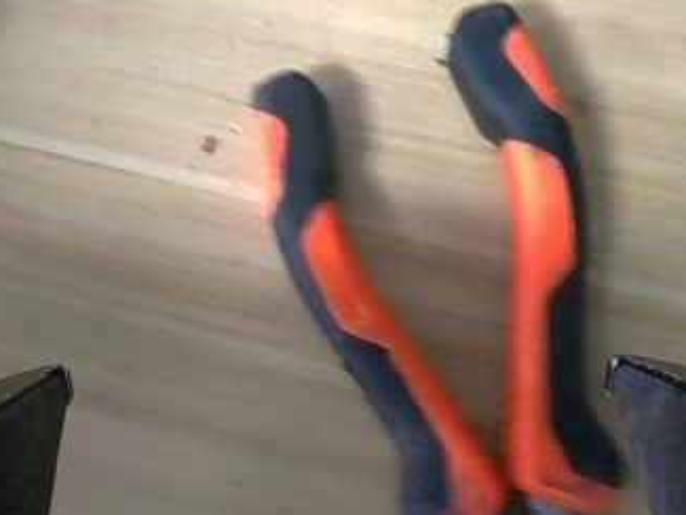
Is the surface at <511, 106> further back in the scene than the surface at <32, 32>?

no

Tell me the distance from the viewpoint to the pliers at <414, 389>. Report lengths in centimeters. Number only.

14.7

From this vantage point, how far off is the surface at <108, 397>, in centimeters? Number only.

16.5

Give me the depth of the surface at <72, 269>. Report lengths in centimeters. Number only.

17.3

